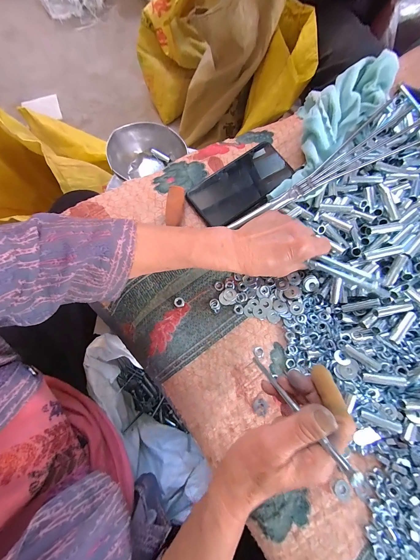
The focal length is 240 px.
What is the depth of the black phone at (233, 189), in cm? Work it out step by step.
Edges: (197, 214), (283, 158)
True span parallel to the image plane ≈ 15.6 cm
Apparent span = √((283 - 197)² + (214 - 158)²) = 103 px
Depth = focal length · true span / apparent span = 240 · 15.6 / 103 = 36.3 cm
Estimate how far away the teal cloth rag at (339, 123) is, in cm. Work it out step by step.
Edges: (398, 65), (270, 194)
True span parallel to the image plane ≈ 27.3 cm
Apparent span = √((398 - 270)² + (194 - 65)²) = 182 px
Depth = focal length · true span / apparent span = 240 · 27.3 / 182 = 36.0 cm
